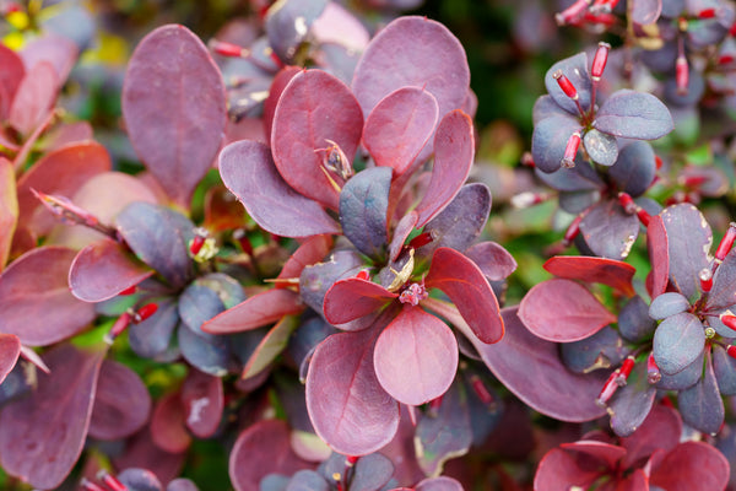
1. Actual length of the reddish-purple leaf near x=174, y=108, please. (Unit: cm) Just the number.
3.2
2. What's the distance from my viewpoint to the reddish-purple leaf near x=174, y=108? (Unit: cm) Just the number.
18.1
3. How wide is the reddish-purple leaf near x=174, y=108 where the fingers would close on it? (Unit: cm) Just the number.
1.8
